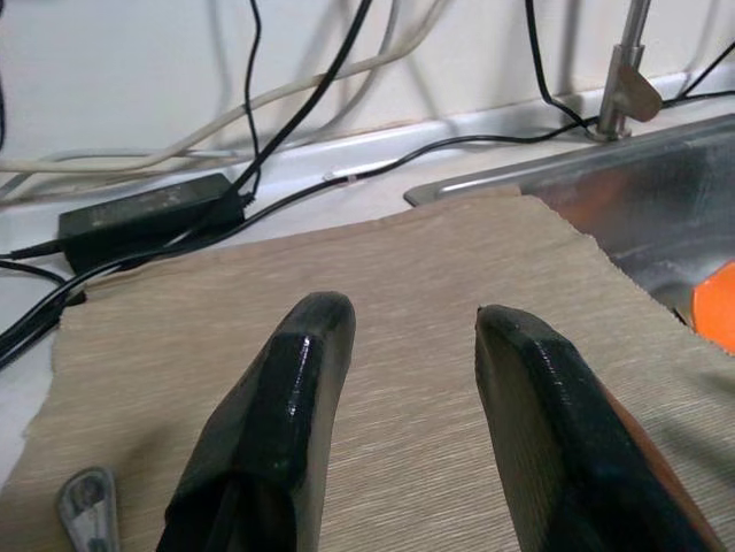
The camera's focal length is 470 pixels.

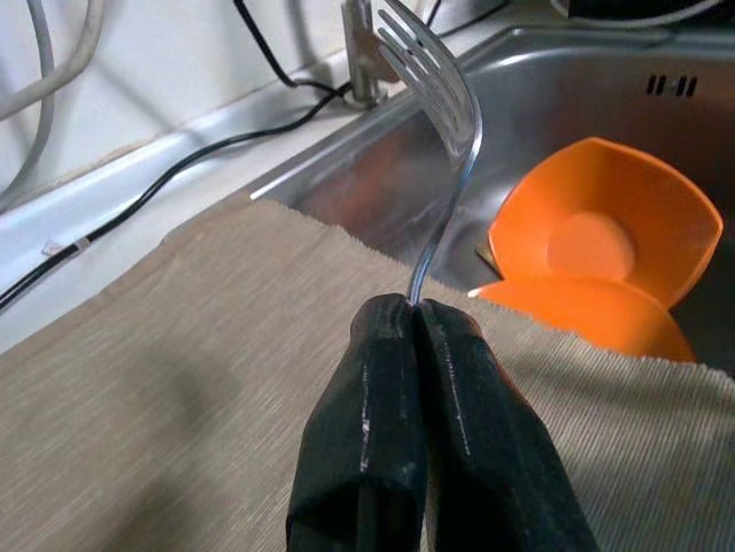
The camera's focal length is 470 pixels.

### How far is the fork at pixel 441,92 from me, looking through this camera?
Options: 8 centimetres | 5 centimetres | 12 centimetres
12 centimetres

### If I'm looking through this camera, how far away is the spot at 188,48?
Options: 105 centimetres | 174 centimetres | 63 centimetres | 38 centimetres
38 centimetres

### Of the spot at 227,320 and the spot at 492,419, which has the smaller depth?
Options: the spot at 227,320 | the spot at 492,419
the spot at 492,419

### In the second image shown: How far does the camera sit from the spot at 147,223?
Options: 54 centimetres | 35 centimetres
35 centimetres

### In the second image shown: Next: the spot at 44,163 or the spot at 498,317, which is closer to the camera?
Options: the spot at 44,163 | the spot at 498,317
the spot at 498,317

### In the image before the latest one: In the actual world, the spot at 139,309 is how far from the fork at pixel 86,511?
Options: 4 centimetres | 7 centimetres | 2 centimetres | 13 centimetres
13 centimetres

